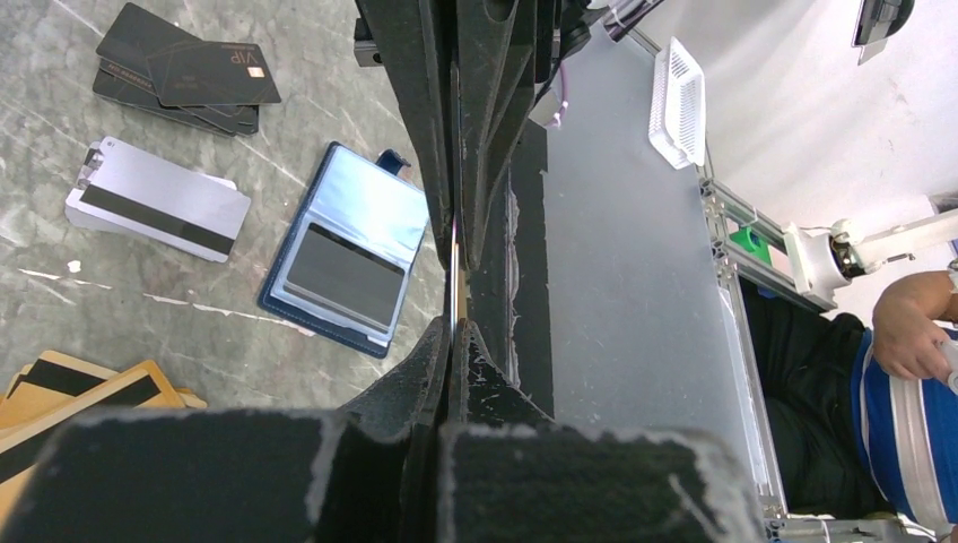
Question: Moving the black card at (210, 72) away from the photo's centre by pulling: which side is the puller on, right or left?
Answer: left

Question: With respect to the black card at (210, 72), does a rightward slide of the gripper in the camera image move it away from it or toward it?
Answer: away from it

